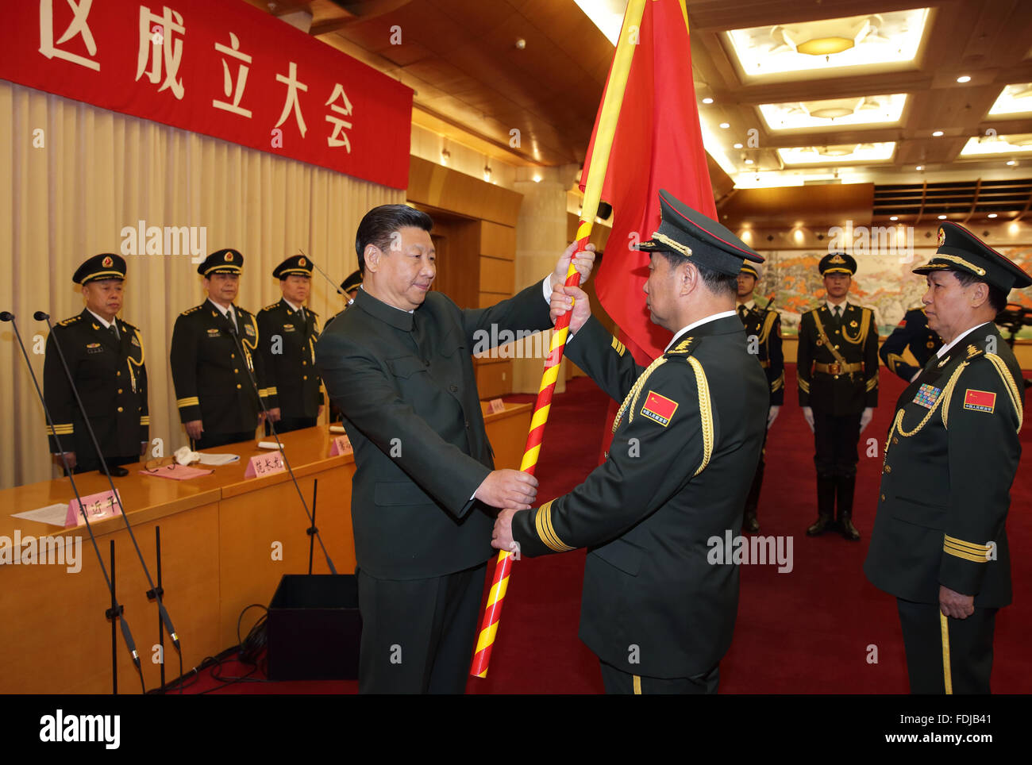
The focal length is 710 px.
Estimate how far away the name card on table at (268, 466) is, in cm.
292.2
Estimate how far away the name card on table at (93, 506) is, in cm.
225.8
